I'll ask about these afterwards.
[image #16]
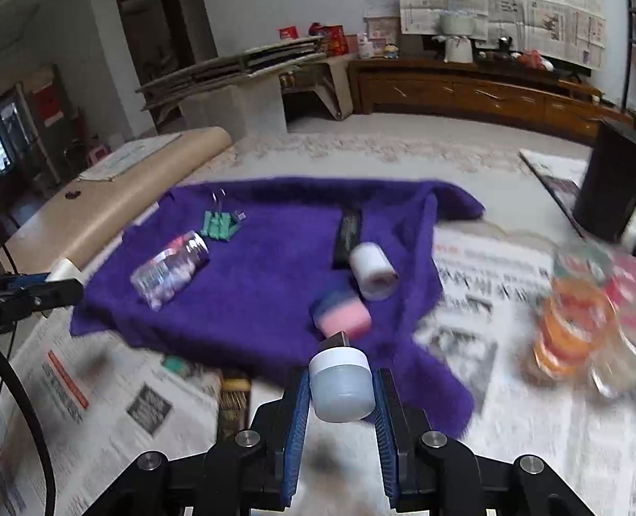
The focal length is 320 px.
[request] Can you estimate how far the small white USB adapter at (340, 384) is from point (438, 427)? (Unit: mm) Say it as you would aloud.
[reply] Ninety-two millimetres.
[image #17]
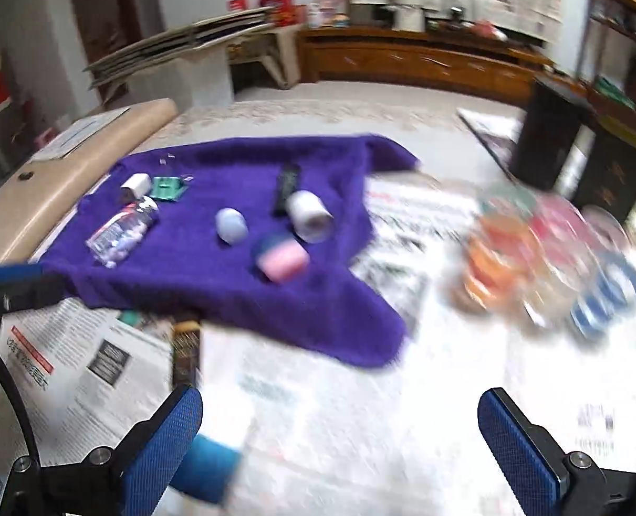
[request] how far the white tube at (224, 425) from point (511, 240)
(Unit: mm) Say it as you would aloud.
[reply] Two hundred twenty-one millimetres.
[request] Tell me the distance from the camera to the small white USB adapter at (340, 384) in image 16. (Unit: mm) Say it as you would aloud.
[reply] One hundred two millimetres.
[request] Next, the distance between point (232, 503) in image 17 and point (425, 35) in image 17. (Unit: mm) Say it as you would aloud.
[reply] Two thousand ninety-eight millimetres.
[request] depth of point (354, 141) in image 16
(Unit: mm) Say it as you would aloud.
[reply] Five hundred fourteen millimetres.
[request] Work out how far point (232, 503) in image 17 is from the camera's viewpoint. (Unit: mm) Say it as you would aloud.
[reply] One hundred thirty-seven millimetres.
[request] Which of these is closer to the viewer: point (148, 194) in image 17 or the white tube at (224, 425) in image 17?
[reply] The white tube at (224, 425) in image 17.
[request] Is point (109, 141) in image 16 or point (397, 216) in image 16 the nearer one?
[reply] Point (397, 216) in image 16.
